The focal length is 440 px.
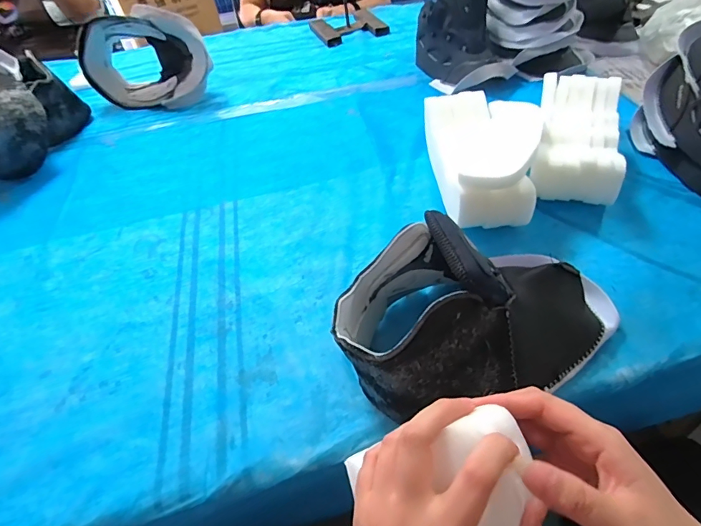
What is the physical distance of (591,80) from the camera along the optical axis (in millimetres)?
646

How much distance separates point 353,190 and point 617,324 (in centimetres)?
39.8

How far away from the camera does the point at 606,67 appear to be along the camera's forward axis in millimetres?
819

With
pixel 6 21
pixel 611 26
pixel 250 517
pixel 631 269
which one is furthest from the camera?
pixel 6 21

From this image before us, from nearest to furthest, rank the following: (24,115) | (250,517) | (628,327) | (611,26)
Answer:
1. (628,327)
2. (250,517)
3. (24,115)
4. (611,26)

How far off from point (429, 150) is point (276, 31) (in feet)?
2.392

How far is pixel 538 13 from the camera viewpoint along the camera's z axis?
777 millimetres

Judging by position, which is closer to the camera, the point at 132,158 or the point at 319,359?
the point at 319,359

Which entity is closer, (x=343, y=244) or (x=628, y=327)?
(x=628, y=327)

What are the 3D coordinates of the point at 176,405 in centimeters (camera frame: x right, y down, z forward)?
(-17.6, 14.5, 45.9)

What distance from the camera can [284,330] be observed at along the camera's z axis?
50.5cm

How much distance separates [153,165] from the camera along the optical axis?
782mm

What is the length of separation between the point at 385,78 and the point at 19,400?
804 mm

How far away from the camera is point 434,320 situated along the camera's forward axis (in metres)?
0.330

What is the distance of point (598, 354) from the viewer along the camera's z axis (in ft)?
1.433

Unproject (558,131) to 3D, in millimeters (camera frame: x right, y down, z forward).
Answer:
(297, -187, 606)

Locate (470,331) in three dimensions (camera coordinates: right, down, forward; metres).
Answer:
(0.096, 0.054, 0.343)

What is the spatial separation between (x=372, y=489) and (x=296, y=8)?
1.523 m

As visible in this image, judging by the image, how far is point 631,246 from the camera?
52.3 cm

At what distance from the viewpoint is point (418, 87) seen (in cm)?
88.3

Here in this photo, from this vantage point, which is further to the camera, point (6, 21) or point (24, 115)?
point (6, 21)

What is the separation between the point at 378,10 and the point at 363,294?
1053 mm

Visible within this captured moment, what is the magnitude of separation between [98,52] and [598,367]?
3.494 ft
